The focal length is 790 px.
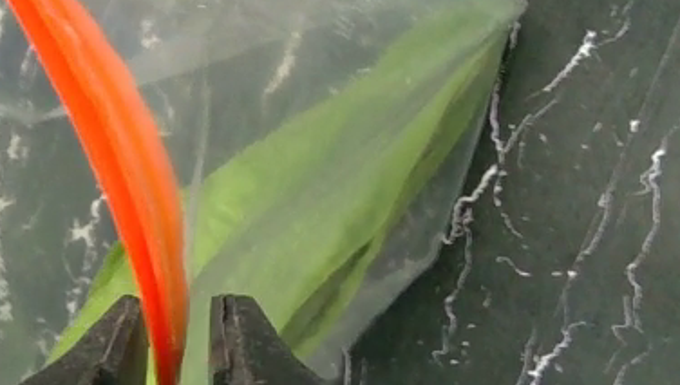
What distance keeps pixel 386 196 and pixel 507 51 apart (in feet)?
0.259

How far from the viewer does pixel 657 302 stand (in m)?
0.297

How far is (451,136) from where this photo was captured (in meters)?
0.331

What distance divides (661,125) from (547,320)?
8.2cm

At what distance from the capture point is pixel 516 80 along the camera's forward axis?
0.330 m

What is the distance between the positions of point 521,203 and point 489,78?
0.172 feet

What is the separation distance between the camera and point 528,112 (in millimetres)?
326

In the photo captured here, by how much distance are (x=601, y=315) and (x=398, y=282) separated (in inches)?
3.17

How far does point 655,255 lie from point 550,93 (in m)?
0.073

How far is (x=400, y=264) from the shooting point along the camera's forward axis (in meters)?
0.340

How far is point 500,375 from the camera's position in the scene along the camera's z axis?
322 mm

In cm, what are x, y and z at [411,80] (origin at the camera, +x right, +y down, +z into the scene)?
(2.7, -4.4, 31.6)

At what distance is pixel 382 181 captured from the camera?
0.310 meters

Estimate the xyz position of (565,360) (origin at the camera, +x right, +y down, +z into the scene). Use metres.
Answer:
(0.084, 0.064, 0.310)

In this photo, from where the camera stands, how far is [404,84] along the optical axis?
1.036 feet

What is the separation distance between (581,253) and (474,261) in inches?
1.62

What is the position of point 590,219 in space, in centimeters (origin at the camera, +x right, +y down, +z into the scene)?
(9.2, 1.0, 31.1)

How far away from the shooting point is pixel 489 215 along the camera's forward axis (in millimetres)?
330
